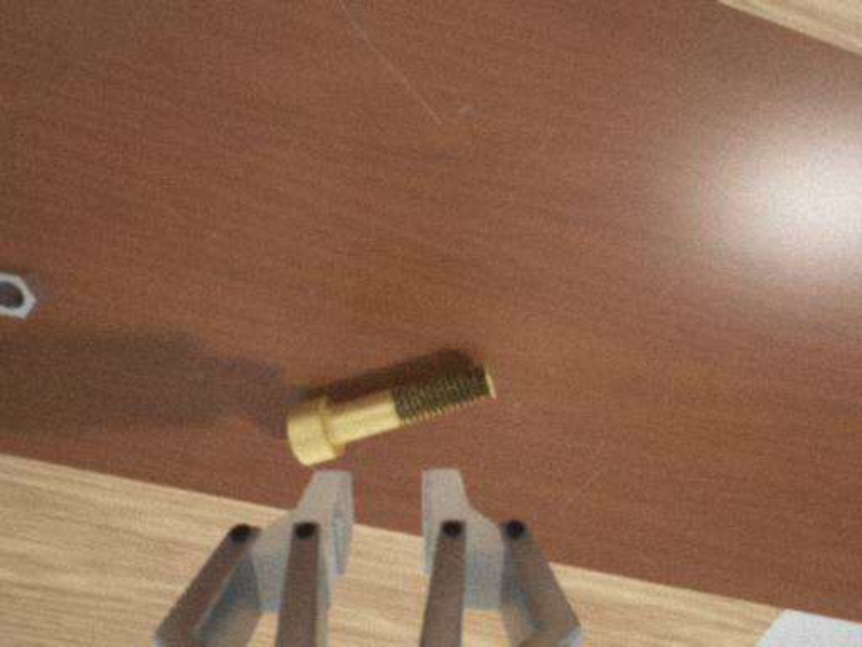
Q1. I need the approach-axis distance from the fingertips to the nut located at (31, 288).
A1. 5.5 centimeters.

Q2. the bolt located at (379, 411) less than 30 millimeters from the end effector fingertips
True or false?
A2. False.

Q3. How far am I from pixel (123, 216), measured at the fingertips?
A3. 13.7 centimeters.

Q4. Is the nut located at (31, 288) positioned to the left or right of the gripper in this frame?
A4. Left.

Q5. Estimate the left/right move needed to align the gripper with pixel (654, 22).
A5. Right by 8.6 centimeters.

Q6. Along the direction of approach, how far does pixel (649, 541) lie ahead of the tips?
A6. 6.2 centimeters.

